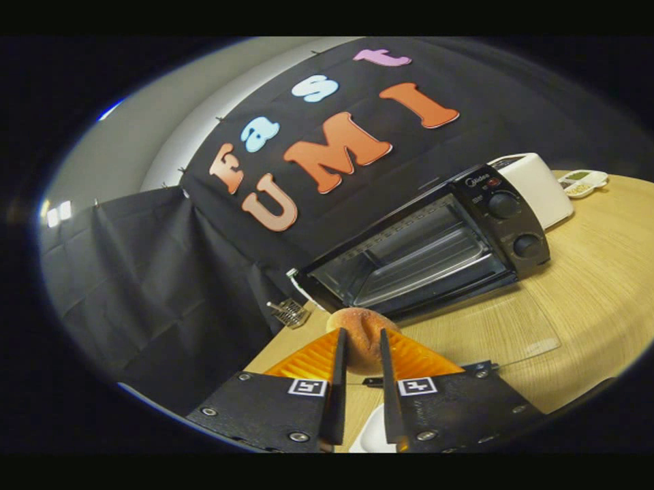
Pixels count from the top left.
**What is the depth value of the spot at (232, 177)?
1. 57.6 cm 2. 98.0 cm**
2.

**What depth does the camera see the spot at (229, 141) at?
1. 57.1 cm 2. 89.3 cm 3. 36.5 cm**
2.

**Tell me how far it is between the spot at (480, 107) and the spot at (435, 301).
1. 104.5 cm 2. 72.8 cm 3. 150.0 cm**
2.

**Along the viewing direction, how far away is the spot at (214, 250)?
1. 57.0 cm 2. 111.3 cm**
2.

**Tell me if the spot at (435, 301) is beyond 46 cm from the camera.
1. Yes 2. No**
2.

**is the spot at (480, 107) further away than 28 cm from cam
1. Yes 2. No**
1.

